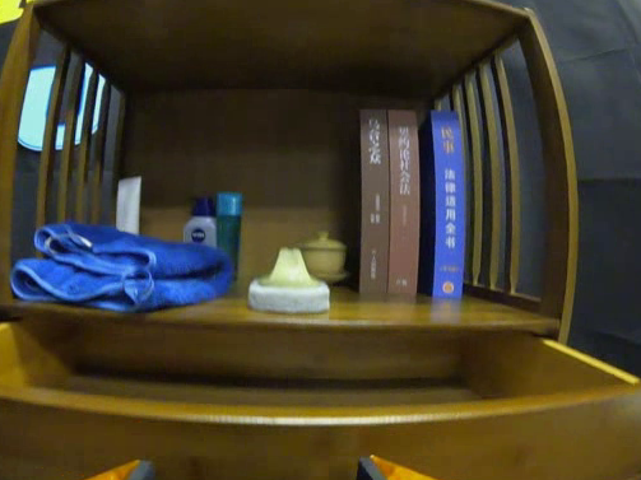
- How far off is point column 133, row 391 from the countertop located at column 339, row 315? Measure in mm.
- 216 mm.
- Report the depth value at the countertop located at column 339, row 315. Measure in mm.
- 341 mm.
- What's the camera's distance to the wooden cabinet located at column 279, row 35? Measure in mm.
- 466 mm.
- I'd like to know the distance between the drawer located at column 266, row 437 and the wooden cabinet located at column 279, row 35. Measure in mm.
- 503 mm.
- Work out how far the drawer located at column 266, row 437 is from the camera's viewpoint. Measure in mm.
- 147 mm.
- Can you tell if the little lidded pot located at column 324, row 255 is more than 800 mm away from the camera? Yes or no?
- No.
